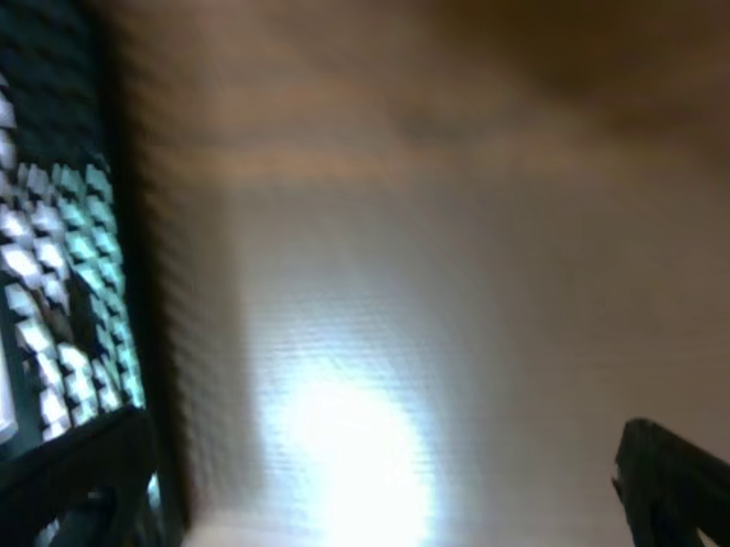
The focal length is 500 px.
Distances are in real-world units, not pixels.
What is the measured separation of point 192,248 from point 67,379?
7.3 centimetres

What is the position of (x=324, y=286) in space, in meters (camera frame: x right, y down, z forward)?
(-0.017, 0.005, 0.215)

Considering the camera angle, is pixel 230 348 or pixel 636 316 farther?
pixel 230 348

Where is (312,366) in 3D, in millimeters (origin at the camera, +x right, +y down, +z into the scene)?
(-23, 42, 223)

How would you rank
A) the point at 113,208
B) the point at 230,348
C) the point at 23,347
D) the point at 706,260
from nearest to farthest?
the point at 23,347 → the point at 706,260 → the point at 113,208 → the point at 230,348

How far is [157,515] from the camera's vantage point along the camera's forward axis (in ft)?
0.758

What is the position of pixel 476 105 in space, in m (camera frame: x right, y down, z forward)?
(0.043, -0.065, 0.189)

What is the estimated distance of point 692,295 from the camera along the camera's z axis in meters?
0.189

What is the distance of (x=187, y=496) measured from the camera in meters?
0.249

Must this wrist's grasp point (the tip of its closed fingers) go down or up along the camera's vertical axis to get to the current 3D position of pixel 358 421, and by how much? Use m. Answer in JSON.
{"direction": "down", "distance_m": 0.033}

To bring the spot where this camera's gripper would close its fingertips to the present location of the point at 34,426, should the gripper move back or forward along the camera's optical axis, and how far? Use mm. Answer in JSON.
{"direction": "forward", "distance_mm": 62}

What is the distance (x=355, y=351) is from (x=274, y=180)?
8.2 centimetres

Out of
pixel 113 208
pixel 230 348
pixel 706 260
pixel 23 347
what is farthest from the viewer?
pixel 230 348

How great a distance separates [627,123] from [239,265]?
167 mm

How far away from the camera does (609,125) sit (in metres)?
0.183

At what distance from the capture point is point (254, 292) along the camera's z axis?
0.221 m

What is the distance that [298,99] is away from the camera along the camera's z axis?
20.1 centimetres

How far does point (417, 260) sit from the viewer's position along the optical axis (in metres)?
0.205

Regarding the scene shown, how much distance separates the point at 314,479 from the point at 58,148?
0.579 ft

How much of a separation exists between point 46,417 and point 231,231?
0.096m

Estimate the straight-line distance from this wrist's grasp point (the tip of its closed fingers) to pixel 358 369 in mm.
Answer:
125

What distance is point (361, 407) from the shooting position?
0.733ft

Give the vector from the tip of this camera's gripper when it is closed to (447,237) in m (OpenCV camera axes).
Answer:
(0.031, -0.049, 0.107)

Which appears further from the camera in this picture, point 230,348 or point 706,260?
point 230,348

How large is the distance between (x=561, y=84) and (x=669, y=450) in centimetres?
14.7

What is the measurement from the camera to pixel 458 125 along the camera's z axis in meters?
0.192
